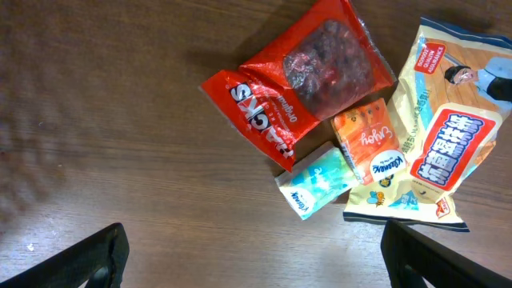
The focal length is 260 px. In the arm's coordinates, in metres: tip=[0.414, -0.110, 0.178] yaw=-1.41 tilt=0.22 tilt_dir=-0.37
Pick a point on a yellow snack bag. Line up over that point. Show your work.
Yellow snack bag: pixel (450, 103)
Where the gripper would land: (236, 130)
Offset right in the image ≈ 0.202 m
Offset up in the image ≈ 0.033 m
Image right, in the arm's axes = (cos(yaw), sin(yaw)) = (cos(-1.41), sin(-1.41)) = (0.160, -0.987)
Image up, in the arm's axes = (-sin(yaw), cos(yaw)) = (0.987, 0.160)
Move = offset right × image right + offset up × image up = 0.202 × (0.160, -0.987) + 0.033 × (0.987, 0.160) = (0.065, -0.194) m
Goal = tip + move = (0.414, -0.110) + (0.065, -0.194) = (0.479, -0.304) m
Distance to move = √(0.065² + (-0.194)²) = 0.205 m
Already lined up (within 0.02 m)? 0.205 ≥ 0.02, so no
